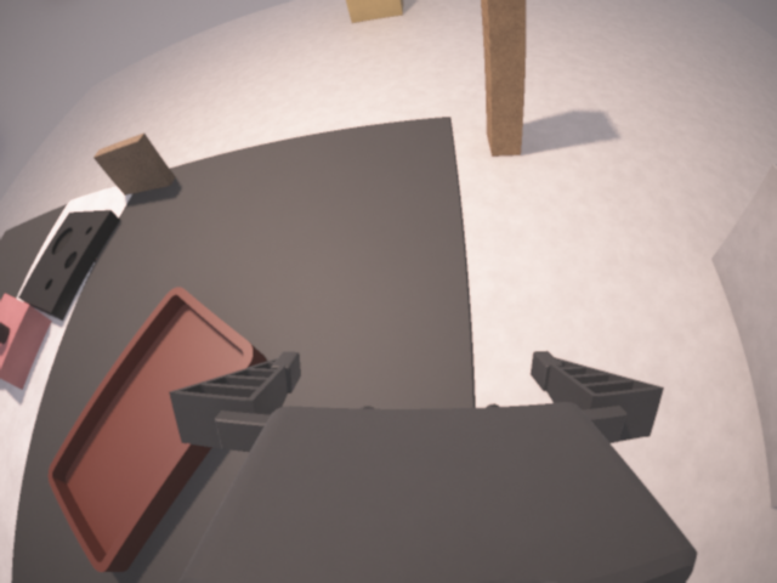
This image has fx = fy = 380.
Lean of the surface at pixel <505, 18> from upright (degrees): 0
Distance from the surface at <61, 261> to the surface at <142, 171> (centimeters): 16
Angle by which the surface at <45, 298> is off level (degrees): 0
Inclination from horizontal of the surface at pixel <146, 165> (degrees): 90
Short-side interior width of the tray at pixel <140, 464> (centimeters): 10
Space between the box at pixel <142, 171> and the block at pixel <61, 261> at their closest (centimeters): 4
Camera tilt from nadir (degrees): 33
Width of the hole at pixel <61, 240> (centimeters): 5
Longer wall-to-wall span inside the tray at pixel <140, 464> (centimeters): 21
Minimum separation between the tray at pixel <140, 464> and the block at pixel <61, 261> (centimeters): 16
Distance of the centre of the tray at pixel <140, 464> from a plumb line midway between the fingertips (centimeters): 22
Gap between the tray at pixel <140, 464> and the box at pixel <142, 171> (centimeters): 20
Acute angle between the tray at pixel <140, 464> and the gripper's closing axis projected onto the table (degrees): 56
